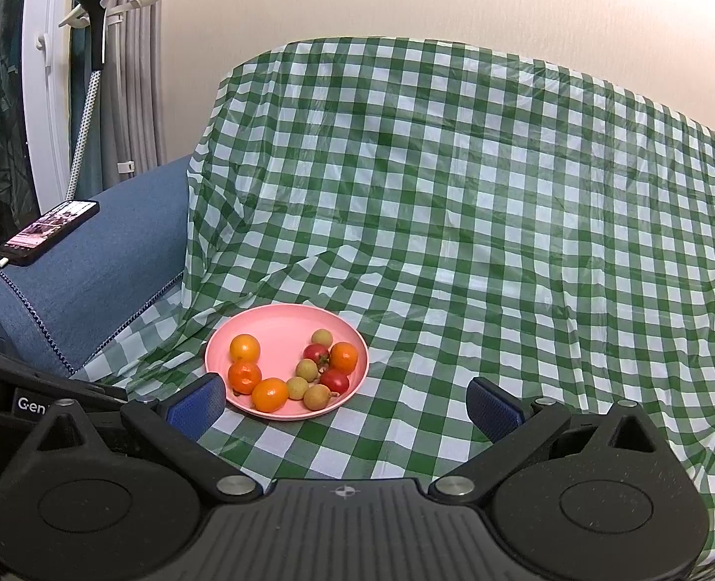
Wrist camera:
From where this photo was taken, how far away is the pink plate at x=276, y=323? A rough figure will do. Use a full sentence.

The pink plate at x=276, y=323 appears at a camera distance of 50 centimetres.

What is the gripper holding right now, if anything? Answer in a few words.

Nothing, it's empty.

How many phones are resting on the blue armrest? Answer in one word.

One

I'd like to know the distance between the blue armrest at x=101, y=255 and the spot at x=240, y=25. A rough figure will do. Use a full sentence.

A straight line from the blue armrest at x=101, y=255 to the spot at x=240, y=25 would be 81 centimetres long.

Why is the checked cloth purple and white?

The checked cloth is actually green and white, not purple and white.

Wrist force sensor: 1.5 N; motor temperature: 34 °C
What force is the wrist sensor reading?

The wrist force sensor reads 1.5 N.

At what distance from the camera does the blue armrest at x=101, y=255 appear? A rough figure will do. Use a full sentence.

The blue armrest at x=101, y=255 appears at a camera distance of 38 centimetres.

